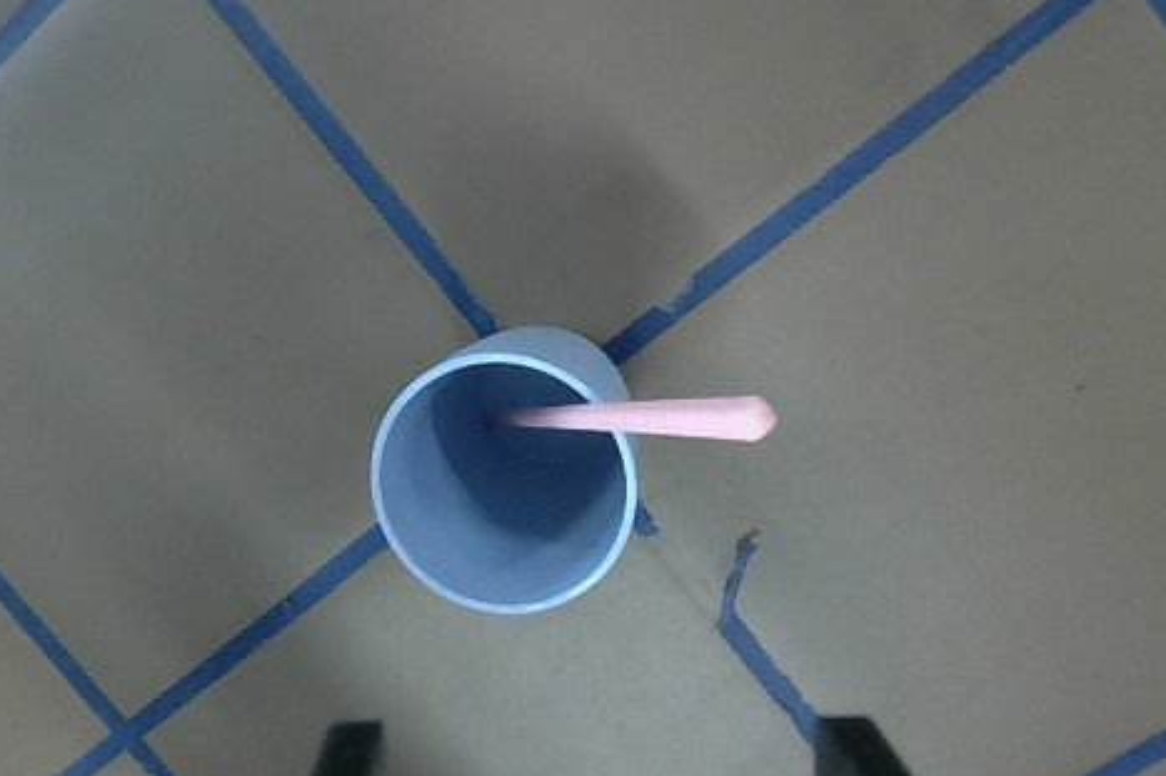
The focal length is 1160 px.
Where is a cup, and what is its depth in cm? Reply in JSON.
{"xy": [508, 475], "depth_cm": 42.3}
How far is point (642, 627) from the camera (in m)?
0.45
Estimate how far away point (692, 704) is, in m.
0.45
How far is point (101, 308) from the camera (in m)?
0.46
